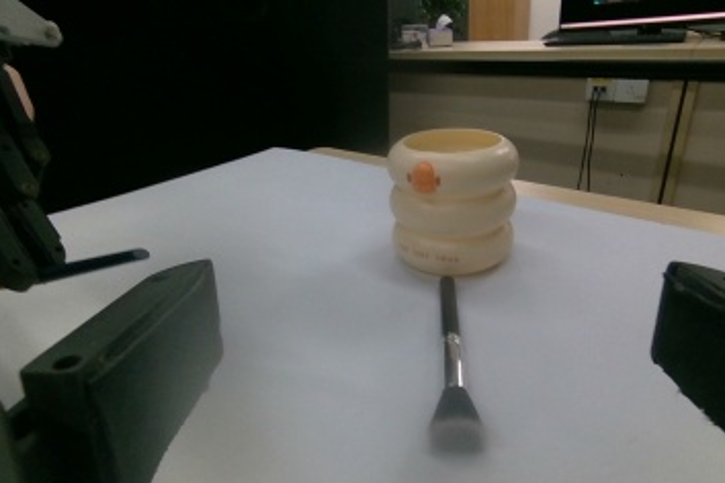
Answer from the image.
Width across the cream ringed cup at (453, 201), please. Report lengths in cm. about 9.7 centimetres
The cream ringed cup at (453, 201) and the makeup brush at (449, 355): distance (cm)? about 11.6 centimetres
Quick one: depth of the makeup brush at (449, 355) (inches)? about 10.2 inches
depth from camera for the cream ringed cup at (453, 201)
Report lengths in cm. about 32.4 centimetres
